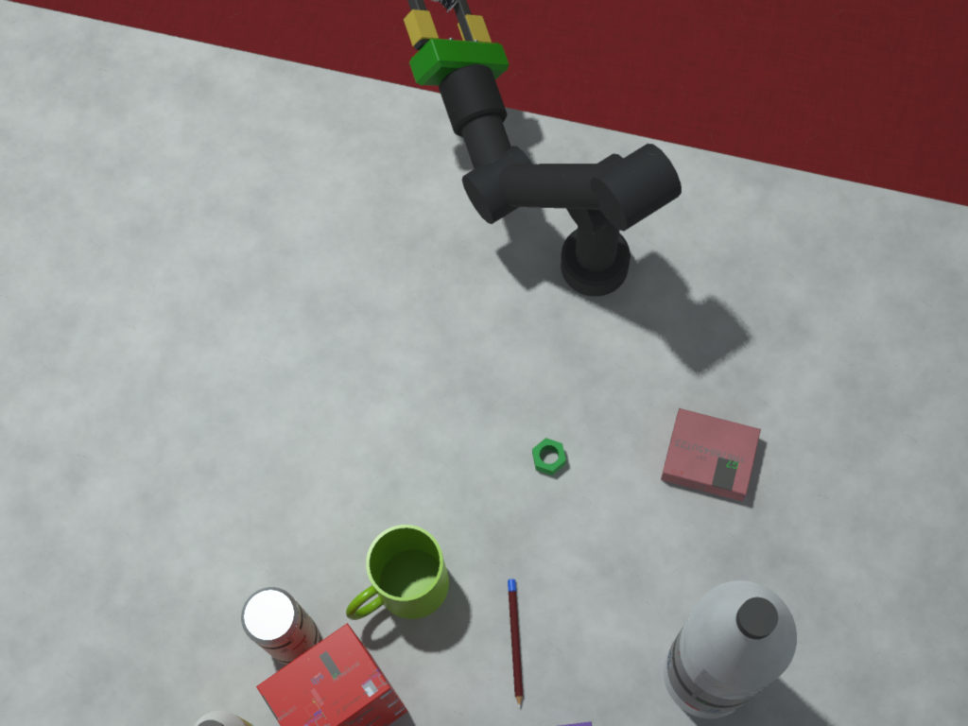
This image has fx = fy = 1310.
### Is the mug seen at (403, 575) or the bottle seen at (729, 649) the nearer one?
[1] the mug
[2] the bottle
[2] the bottle

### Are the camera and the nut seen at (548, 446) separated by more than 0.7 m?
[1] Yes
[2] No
[1] Yes

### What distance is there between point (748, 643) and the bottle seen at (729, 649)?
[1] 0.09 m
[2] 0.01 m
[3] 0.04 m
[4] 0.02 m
[4] 0.02 m

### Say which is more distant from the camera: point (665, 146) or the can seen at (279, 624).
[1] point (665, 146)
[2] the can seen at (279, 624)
[1] point (665, 146)

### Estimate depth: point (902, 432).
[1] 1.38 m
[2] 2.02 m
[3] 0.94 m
[1] 1.38 m

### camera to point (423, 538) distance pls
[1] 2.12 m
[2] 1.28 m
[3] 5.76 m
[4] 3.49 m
[2] 1.28 m

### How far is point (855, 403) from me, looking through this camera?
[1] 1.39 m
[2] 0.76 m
[1] 1.39 m

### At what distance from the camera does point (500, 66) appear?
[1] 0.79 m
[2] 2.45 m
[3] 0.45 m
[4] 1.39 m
[4] 1.39 m

